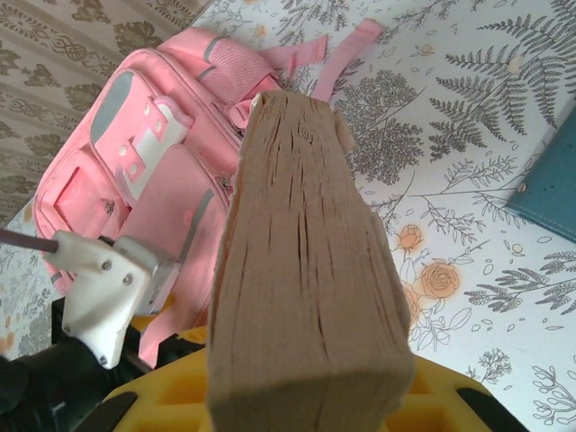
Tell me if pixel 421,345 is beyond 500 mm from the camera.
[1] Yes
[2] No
[2] No
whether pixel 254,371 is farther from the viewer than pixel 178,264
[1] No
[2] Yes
[1] No
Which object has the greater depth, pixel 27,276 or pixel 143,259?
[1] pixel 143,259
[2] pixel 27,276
[2] pixel 27,276
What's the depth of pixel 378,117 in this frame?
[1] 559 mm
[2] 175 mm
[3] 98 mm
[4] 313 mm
[4] 313 mm
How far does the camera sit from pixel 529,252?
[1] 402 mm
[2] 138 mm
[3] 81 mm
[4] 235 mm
[4] 235 mm
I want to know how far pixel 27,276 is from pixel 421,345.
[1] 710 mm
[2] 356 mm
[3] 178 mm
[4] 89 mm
[1] 710 mm
